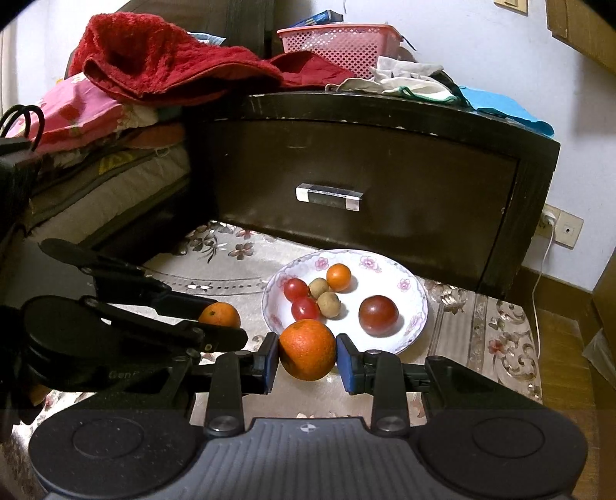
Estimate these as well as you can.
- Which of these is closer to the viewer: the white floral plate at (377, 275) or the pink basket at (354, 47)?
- the white floral plate
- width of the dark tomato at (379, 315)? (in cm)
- about 4.0cm
